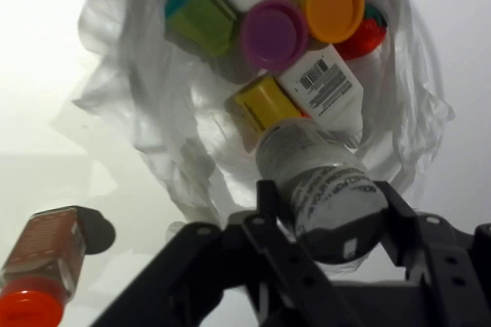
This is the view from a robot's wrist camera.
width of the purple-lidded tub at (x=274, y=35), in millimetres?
I'd say 51 millimetres.

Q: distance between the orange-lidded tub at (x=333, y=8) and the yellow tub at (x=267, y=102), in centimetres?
~8.9 centimetres

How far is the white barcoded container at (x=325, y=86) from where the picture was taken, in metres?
The white barcoded container at (x=325, y=86) sits about 0.314 metres away.

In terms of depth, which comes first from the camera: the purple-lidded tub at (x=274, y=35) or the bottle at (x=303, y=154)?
The bottle, I think.

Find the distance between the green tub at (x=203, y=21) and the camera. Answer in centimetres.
26.2 centimetres from the camera.

